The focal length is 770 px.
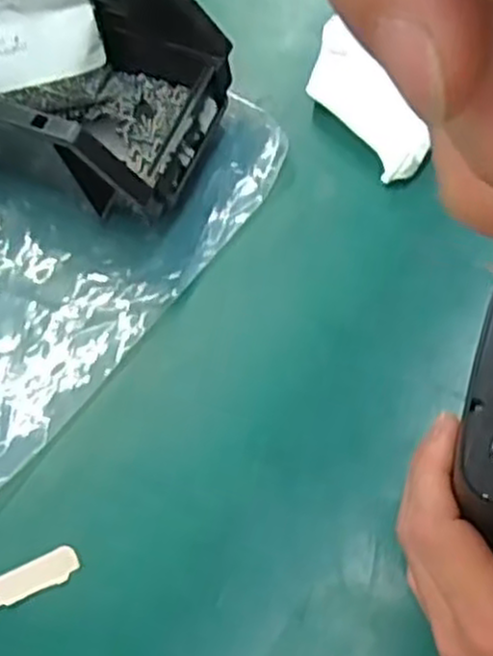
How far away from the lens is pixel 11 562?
34.9cm

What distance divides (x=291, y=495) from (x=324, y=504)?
16 millimetres

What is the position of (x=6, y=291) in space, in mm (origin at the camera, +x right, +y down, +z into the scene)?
(-122, -16, 417)

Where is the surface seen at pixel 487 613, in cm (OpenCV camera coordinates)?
(7.8, 9.2, 23.2)

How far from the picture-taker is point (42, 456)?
1.211ft

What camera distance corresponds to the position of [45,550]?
13.75 inches

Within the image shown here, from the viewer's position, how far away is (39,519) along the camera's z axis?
13.98 inches

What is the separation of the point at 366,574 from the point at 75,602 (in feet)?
0.424

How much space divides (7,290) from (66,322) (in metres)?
0.039

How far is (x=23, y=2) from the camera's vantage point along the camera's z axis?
424 millimetres

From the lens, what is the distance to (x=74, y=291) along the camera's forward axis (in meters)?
0.411

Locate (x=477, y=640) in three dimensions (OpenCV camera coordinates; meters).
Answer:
(0.075, 0.102, 0.234)

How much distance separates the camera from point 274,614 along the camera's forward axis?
32.0cm

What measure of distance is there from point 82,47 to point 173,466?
0.725 ft

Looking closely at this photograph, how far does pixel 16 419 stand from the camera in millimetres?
380

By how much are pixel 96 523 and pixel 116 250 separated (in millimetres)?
143

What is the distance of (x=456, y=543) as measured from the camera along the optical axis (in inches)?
9.40
